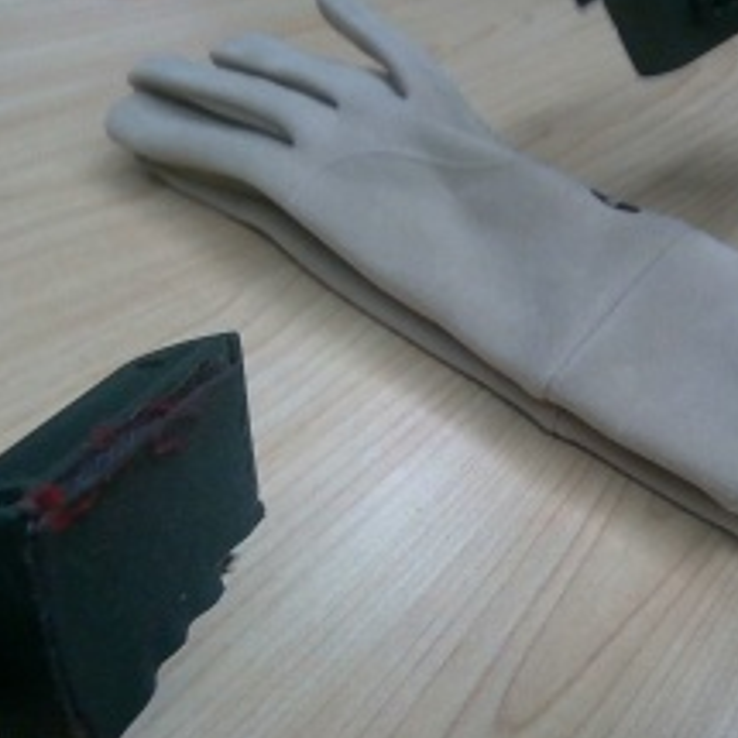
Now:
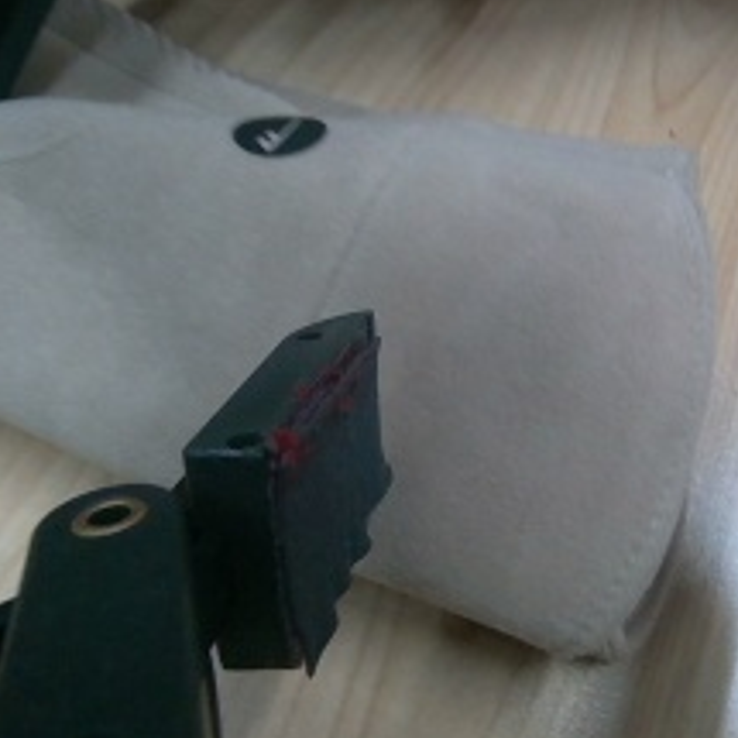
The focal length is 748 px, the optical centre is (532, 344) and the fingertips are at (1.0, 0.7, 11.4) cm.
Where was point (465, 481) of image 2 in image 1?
[694, 401]
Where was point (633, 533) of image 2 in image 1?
out of view
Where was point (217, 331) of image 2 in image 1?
[565, 288]
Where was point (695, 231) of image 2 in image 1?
out of view
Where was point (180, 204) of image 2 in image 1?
[555, 216]
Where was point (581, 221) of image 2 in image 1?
out of view
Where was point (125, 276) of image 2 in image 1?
[507, 247]
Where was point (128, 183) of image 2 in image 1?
[526, 198]
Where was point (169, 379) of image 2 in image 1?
[526, 306]
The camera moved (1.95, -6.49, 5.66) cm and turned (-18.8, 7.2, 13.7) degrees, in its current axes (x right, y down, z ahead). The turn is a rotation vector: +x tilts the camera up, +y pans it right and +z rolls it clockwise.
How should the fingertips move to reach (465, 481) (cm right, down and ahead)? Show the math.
Match in image 1: (694, 401)
Lens distortion: small
Corrected for the turn = (694, 401) rotated by (18.8, -7.2, -13.7) degrees = (581, 125)
Parallax in y = 125 − 481 = -356 px
Pixels from centre = 125 − 344 = -219 px
Depth = (focal length × move down − pixels from centre × move ahead) ÷ parallax = (748 × (-6.49) − (-219) × 5.66) ÷ (-356) = (-4854.52 − (-1239.54)) ÷ (-356) = -3614.98 ÷ (-356) = 10.2 cm
Right of the camera = (x − centre x) × depth ÷ focal length = (465 − 532) × 10.2 ÷ 748 = -0.9 cm
Down from the camera = (y − centre y) × depth ÷ focal length = (481 − 344) × 10.2 ÷ 748 = 1.9 cm
From the fingertips = (right, down, depth) − fingertips = (-0.9, 1.9, 10.2) − (1.0, 0.7, 11.4) = (-1.9, 1.2, -1.2) cm
Would closing now pinch that exact spot? yes
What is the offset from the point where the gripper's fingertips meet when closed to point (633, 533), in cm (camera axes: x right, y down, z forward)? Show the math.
Match in image 1: out of view, so can't triangulate
Depth by eye ≈ 11.7 cm
Right of the camera = (x − centre x) × depth ÷ focal length = (633 − 532) × 11.7 ÷ 748 = 1.6 cm
Down from the camera = (y − centre y) × depth ÷ focal length = (533 − 344) × 11.7 ÷ 748 = 3.0 cm
From the fingertips = (right, down, depth) − fingertips = (1.6, 3.0, 11.7) − (1.0, 0.7, 11.4) = (0.6, 2.3, 0.3) cm
Would closing now pinch that exact spot? no
